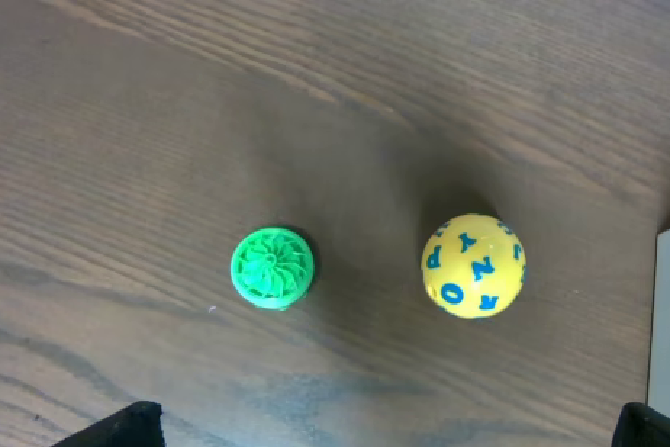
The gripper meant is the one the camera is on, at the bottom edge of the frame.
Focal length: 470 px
From the fingertips, how far forward (along the gripper axis) is the yellow ball?
A. 4 inches
B. 7 inches
=> B
Should the TCP slide left or right to align with the yellow ball?
A. right
B. left
=> A
fingertips to the green ridged toy under 4 inches?
A. Yes
B. No
=> B
